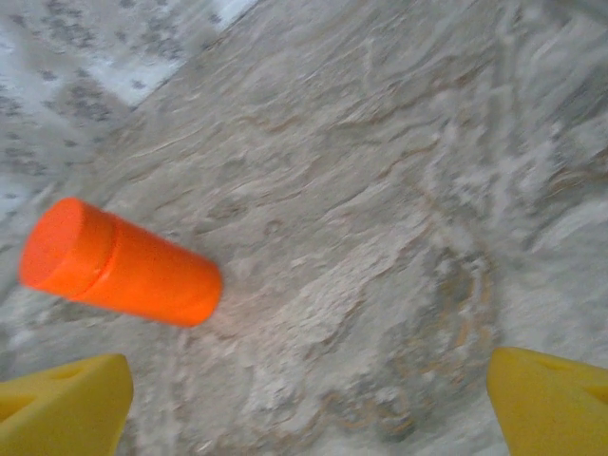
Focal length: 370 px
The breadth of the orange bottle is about 0.05m.
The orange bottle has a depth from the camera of 0.18m.
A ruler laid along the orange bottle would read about 0.12m.
